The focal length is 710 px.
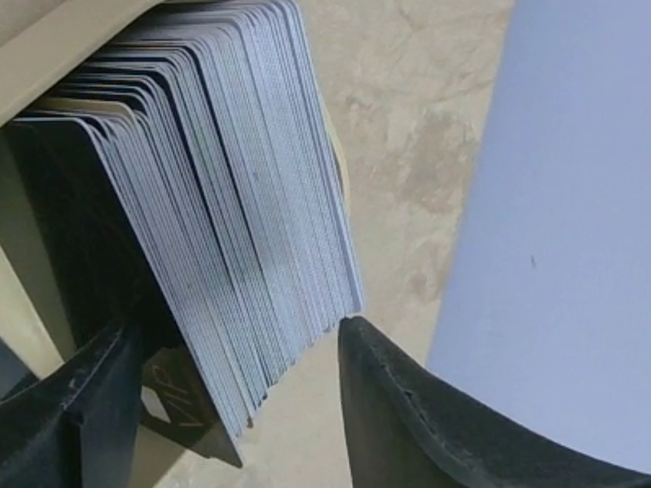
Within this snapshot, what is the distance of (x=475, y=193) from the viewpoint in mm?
378

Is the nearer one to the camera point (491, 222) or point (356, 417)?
point (356, 417)

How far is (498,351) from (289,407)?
0.421 feet

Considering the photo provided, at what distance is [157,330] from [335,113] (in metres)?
0.130

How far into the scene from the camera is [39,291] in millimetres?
175

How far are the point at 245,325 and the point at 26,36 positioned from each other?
86mm

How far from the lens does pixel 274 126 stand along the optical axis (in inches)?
6.57

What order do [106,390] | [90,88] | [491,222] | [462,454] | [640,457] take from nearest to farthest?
[462,454] → [106,390] → [90,88] → [640,457] → [491,222]

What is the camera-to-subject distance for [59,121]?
0.434 feet

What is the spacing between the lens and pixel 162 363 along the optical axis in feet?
0.537

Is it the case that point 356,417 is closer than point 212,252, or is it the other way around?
point 356,417

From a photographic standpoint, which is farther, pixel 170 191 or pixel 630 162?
pixel 630 162

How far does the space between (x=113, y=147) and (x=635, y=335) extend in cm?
26.5

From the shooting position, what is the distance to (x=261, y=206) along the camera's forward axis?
0.166 m

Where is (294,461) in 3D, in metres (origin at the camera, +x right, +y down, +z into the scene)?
(-0.014, 0.091, 0.295)

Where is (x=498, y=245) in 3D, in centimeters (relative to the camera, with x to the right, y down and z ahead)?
(8.5, 0.1, 36.8)

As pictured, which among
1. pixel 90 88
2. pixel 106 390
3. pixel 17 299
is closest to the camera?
pixel 106 390

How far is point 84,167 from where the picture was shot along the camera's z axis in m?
0.135

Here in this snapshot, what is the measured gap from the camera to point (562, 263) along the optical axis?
0.346m

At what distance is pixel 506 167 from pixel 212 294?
0.244m

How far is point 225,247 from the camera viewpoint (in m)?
0.159

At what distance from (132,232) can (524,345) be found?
0.259 metres

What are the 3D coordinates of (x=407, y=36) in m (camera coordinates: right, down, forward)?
(0.030, -0.080, 0.280)
